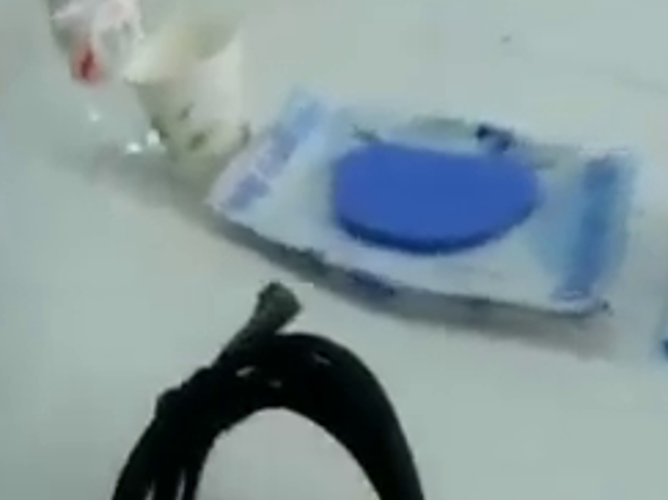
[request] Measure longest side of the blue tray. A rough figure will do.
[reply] 0.10 m
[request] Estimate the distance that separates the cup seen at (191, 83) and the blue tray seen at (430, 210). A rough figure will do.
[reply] 0.14 m
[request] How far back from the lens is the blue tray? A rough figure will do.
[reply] 0.28 m
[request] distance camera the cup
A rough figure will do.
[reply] 0.28 m
